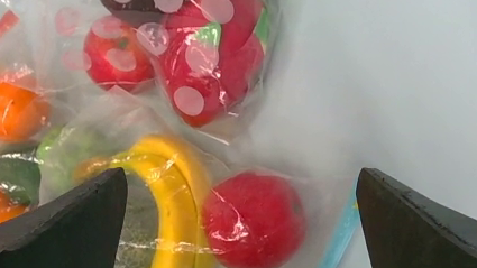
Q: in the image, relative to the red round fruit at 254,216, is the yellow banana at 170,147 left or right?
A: Left.
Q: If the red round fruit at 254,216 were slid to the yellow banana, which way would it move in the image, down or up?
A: Up.
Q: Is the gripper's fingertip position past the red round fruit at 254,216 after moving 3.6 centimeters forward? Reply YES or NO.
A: NO.
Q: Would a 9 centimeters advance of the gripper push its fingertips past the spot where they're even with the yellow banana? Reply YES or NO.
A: NO.
